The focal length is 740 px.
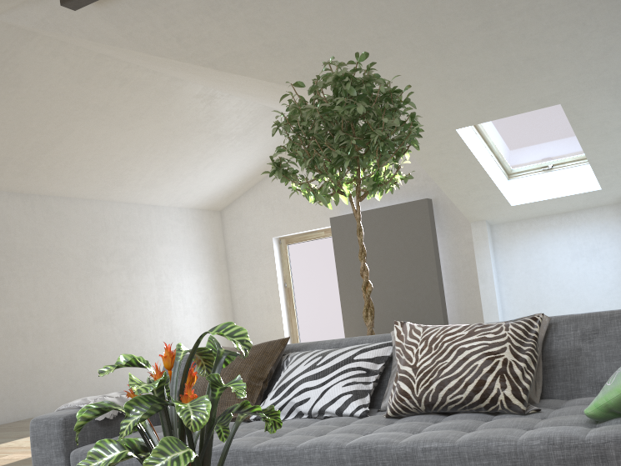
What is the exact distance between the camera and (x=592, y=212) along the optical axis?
887 centimetres

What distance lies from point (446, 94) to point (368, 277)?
3.91 m

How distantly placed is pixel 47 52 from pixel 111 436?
5244 millimetres

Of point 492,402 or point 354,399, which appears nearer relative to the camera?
point 492,402

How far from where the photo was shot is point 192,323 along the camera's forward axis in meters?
11.7

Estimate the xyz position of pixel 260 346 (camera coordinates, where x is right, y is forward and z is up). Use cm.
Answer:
(-22, 318, -49)

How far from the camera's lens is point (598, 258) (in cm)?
882

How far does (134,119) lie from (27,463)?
15.8ft

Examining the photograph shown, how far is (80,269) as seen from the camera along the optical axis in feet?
32.6

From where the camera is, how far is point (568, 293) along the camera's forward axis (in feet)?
29.5

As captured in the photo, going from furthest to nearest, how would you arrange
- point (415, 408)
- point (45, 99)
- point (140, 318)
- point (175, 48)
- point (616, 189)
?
1. point (140, 318)
2. point (616, 189)
3. point (45, 99)
4. point (175, 48)
5. point (415, 408)

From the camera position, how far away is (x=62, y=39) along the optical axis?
7.10 metres

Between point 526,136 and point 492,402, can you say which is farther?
point 526,136

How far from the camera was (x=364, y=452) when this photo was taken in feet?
7.07

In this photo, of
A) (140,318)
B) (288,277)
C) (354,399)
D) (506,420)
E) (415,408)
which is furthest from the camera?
(288,277)

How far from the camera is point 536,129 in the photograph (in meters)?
8.15

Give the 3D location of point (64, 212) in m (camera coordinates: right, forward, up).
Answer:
(-3.25, 9.88, 0.27)

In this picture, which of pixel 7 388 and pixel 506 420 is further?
pixel 7 388

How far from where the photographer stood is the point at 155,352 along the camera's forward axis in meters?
10.9

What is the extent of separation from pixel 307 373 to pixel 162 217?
29.4 feet

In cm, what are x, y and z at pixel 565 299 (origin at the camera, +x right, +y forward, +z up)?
(313, 899, -82)

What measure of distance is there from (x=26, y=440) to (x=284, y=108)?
5345mm

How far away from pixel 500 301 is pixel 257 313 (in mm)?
4465
